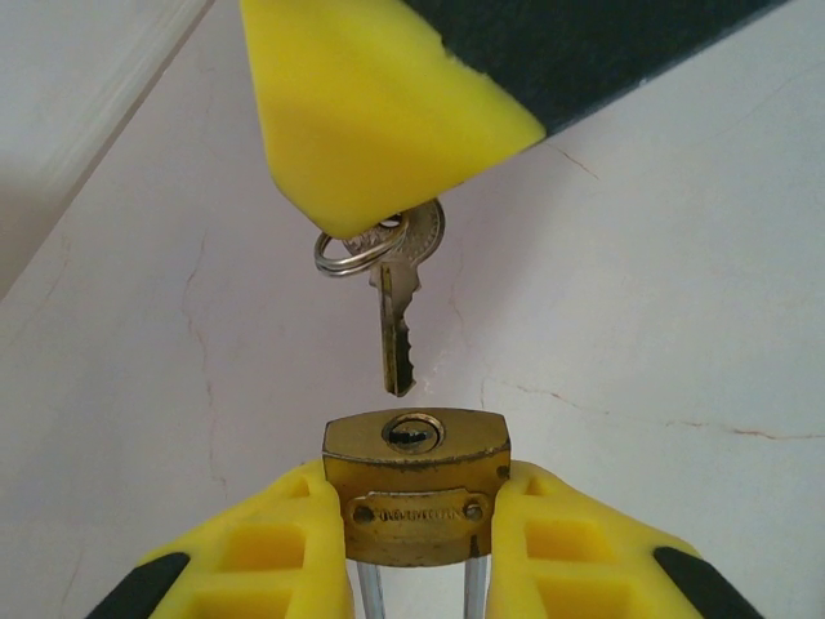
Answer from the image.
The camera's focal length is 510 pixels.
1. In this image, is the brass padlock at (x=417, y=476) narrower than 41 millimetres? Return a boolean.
true
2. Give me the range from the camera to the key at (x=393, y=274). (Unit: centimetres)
7.9
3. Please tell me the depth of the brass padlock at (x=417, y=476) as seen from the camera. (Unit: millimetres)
80
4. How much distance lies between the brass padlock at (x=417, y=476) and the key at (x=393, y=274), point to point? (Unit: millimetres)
32
